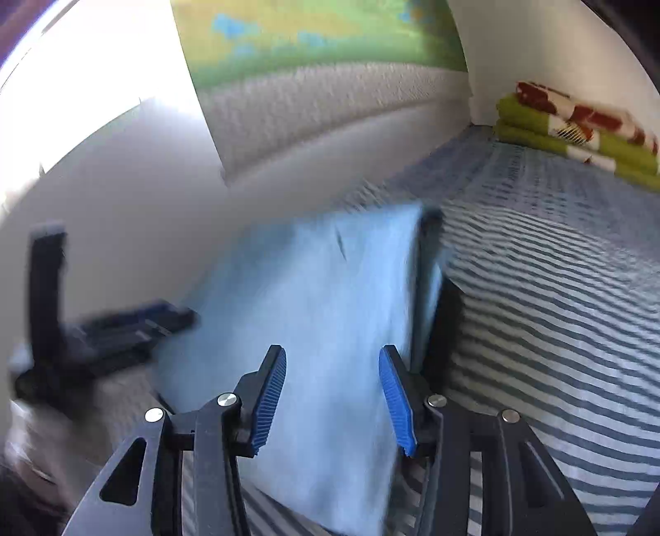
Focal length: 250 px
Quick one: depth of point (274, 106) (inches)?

Roughly 14.3 inches

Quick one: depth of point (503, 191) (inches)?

Roughly 18.6 inches

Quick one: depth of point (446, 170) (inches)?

Roughly 24.6 inches

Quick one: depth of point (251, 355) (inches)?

Roughly 7.7 inches

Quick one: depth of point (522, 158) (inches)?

Roughly 24.2 inches

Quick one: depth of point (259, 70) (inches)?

Roughly 12.2 inches

